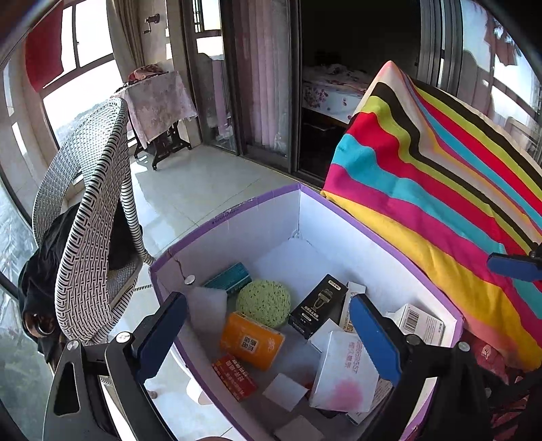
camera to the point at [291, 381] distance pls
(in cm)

21.2 centimetres

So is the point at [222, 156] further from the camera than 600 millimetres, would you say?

yes

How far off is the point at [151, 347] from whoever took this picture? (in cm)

6.8 centimetres

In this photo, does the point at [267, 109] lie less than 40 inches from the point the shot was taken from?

no

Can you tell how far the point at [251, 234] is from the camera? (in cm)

30.8 centimetres

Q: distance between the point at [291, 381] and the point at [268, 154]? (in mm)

1379 millimetres

